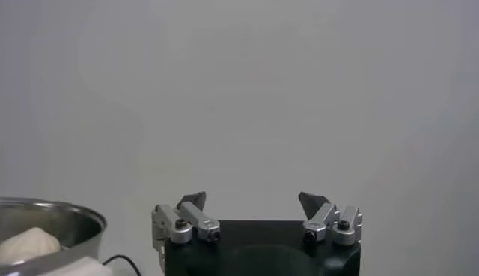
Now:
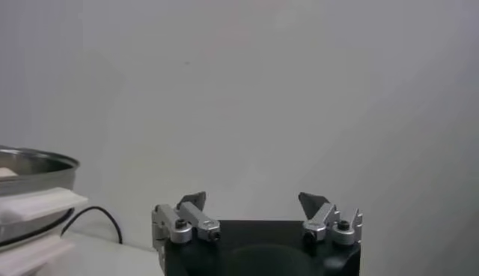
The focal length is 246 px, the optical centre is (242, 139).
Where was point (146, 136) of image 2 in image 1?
[172, 181]
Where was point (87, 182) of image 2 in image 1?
[113, 227]
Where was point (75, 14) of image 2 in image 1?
[109, 63]
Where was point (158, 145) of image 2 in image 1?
[183, 191]
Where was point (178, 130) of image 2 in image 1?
[204, 177]
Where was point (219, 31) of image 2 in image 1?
[245, 77]
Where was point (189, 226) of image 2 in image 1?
on the gripper
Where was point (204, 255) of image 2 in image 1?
on the gripper
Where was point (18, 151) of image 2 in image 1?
[52, 205]
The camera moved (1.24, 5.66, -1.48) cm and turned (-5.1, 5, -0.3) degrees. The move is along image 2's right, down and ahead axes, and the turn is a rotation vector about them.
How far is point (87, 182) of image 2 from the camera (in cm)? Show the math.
Match in image 1: (113, 227)
Lens distortion: small
With the camera's turn undone = (113, 227) rotated by (5.1, -5, 0.3) degrees = (88, 206)
Parallax in y = 206 − 182 = 24 px
Pixels from centre = 206 − 139 = 67 px
Depth = (focal length × move down − pixels from centre × move ahead) ÷ parallax = (246 × 5.66 − 67 × (-1.48)) ÷ 24 = (1392.36 − (-99.16)) ÷ 24 = 1491.52 ÷ 24 = 62.1 cm
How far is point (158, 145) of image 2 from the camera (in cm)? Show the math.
Match in image 1: (183, 191)
Lens distortion: small
With the camera's turn undone = (183, 191) rotated by (5.1, -5, 0.3) degrees = (161, 169)
Parallax in y = 169 − 145 = 24 px
Pixels from centre = 169 − 139 = 30 px
Depth = (focal length × move down − pixels from centre × move ahead) ÷ parallax = (246 × 5.66 − 30 × (-1.48)) ÷ 24 = (1392.36 − (-44.4)) ÷ 24 = 1436.76 ÷ 24 = 59.9 cm
